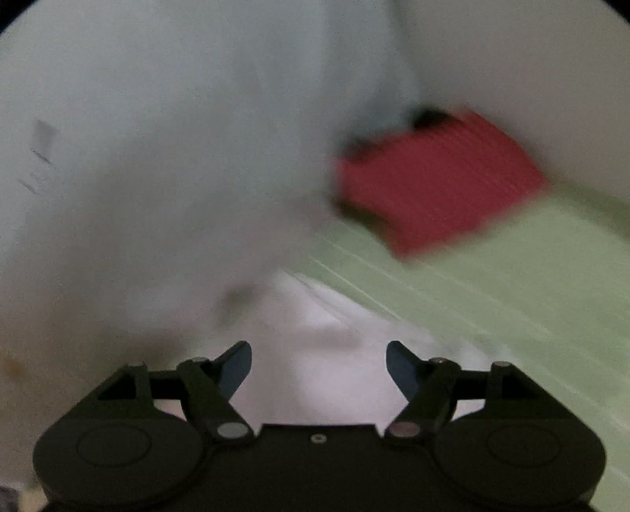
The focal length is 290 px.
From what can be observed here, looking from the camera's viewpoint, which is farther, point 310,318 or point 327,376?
point 310,318

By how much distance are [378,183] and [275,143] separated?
149 millimetres

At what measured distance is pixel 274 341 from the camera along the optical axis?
34.2 cm

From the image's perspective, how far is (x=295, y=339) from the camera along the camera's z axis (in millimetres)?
333

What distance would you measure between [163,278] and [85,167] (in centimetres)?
15.7

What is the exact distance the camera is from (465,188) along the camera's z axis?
34.2 centimetres

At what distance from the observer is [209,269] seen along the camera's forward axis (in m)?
0.345

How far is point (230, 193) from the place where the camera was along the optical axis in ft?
1.051

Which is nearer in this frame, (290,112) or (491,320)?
(491,320)

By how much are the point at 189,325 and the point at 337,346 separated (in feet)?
0.656

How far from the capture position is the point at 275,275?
0.440m

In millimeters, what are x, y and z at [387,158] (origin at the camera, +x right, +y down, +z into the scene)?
(95, -167, 397)

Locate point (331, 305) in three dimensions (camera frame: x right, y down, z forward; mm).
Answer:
(11, 40, 352)

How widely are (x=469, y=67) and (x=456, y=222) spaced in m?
0.286

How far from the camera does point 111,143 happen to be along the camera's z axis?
20.4 centimetres

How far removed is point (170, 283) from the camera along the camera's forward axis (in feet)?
1.026

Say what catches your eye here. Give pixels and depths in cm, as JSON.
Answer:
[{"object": "green bed sheet", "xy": [512, 299], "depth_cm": 25.4}]

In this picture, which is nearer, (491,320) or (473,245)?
(491,320)
